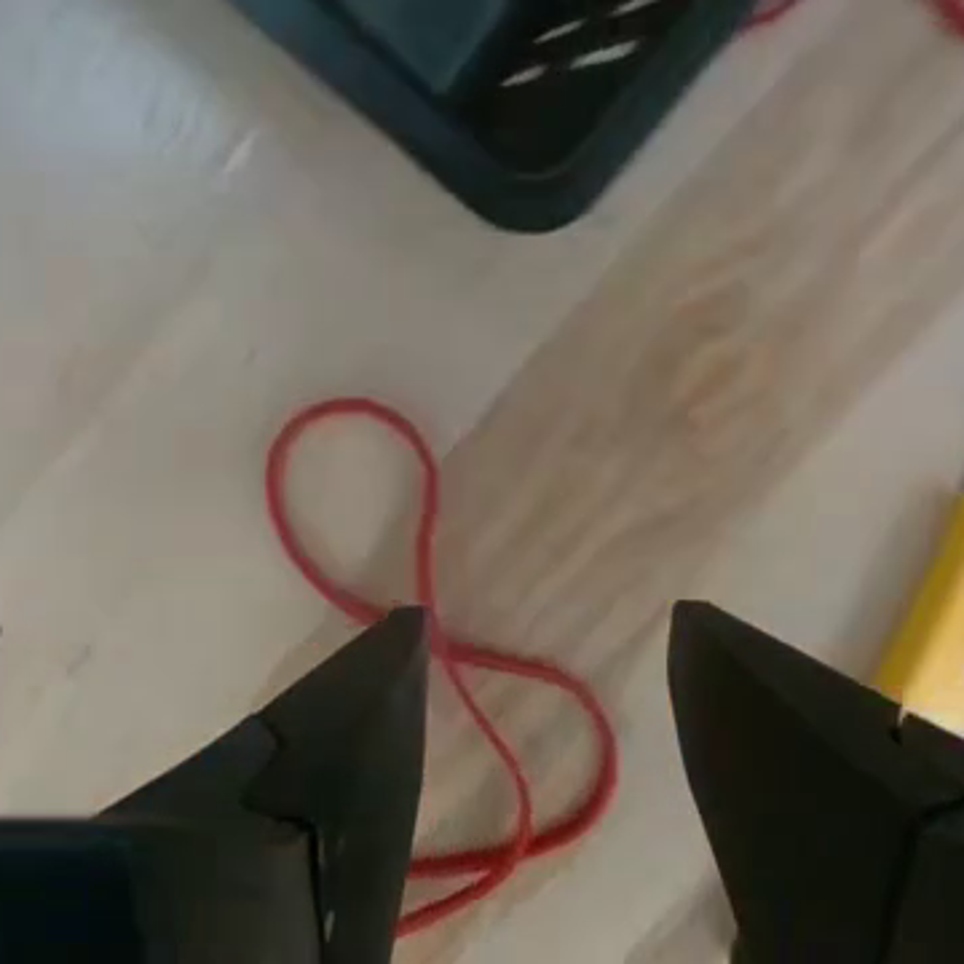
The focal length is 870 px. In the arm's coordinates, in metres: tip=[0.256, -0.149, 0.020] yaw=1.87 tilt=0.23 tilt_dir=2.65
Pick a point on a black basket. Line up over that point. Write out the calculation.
Black basket: at (536, 135)
Going straight down, the gripper lands at: (513, 574)
Gap right in the image: about -0.008 m (measured parallel to the ground, though from here the point appears right of the landing spot)
Gap up in the image: about 0.055 m
Image right, in the arm's axes = (cos(yaw), sin(yaw)) = (cos(1.87), sin(1.87)) = (-0.295, 0.956)
Image up, in the arm's axes = (-sin(yaw), cos(yaw)) = (-0.956, -0.295)
Move = gap right * image right + gap up * image up = -0.008 * (-0.295, 0.956) + 0.055 * (-0.956, -0.295) = (-0.050, -0.024) m
Goal = tip + move = (0.256, -0.149) + (-0.050, -0.024) = (0.206, -0.173) m
Distance to move = sqrt((-0.050)^2 + (-0.024)^2) = 0.055 m
Lined up to begin with (within 0.02 m)? 0.055 >= 0.02, so no
